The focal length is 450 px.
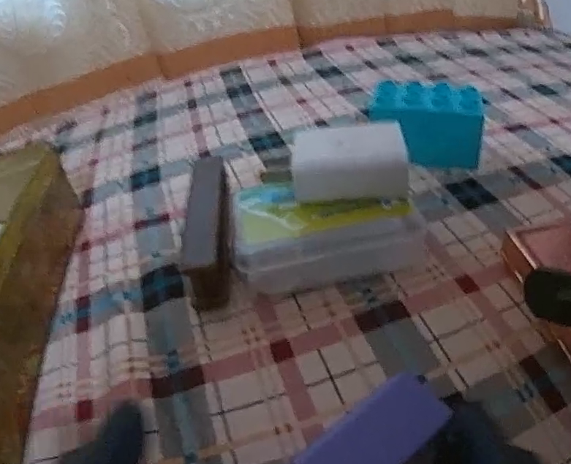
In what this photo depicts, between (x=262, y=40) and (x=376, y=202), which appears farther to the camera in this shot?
(x=262, y=40)

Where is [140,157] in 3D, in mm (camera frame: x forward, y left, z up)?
(308, 104, 55)

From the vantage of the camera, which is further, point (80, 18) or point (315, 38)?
point (315, 38)

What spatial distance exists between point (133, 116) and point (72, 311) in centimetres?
23.4

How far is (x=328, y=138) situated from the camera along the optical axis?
18.8cm

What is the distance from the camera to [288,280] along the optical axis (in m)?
0.179

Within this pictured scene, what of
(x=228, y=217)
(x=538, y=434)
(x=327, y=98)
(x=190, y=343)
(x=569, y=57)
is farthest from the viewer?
(x=569, y=57)

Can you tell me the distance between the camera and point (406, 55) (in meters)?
0.417

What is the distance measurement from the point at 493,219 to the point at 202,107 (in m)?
0.255

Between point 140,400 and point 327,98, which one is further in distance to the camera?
point 327,98

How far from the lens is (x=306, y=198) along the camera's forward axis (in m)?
0.184

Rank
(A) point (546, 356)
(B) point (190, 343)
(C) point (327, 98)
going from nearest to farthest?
(A) point (546, 356) → (B) point (190, 343) → (C) point (327, 98)

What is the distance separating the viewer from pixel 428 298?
173 mm

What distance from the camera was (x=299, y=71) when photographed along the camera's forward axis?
0.402 metres

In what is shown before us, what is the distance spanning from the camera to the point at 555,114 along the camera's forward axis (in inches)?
11.70

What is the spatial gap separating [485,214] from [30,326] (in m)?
0.222

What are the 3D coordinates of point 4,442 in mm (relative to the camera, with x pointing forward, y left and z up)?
(126, 104, -73)

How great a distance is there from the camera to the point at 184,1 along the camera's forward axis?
0.392 metres

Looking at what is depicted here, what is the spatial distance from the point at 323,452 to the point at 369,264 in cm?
10.0

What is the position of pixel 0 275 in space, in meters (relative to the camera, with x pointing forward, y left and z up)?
(0.155, 0.116, -0.014)

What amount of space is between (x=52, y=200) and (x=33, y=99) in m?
0.266

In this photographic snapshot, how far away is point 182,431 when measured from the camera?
5.52 inches

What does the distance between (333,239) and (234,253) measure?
4.0 centimetres
